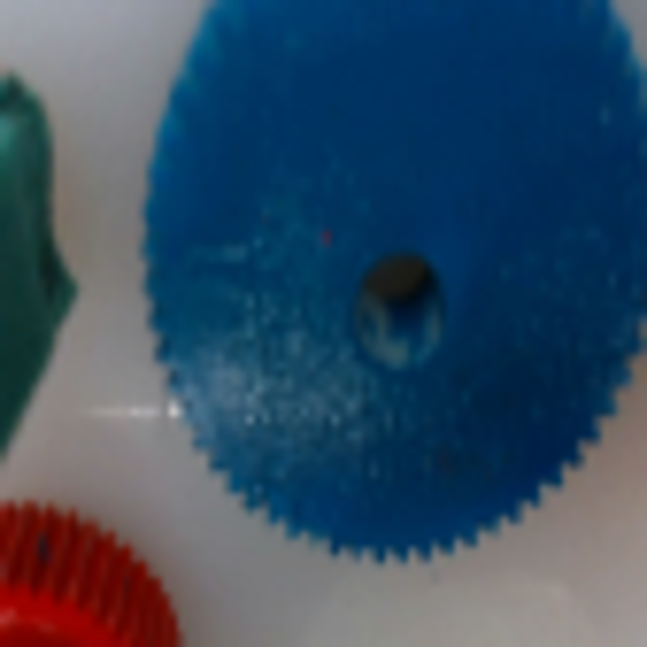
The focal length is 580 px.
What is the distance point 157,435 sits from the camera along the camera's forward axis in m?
0.268

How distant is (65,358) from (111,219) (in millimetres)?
72

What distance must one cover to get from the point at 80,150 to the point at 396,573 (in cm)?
25.6

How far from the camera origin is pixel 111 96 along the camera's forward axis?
214 millimetres

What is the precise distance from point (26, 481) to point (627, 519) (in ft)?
1.050

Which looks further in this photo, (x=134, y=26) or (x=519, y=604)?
(x=519, y=604)

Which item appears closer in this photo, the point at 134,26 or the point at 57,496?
the point at 134,26

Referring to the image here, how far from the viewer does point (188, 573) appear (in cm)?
29.9

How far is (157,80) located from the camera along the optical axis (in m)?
0.211

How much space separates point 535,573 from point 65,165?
30.7 centimetres

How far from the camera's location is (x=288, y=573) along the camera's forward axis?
295 millimetres

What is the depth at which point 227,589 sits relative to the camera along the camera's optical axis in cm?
30.1

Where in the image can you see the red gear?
[73,581]

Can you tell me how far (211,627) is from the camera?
312 millimetres

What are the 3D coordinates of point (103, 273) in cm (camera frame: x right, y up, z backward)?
(-9.6, 2.2, -24.1)

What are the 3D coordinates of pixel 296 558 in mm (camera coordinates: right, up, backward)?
(-16, -123, -291)

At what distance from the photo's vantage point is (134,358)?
0.836 feet
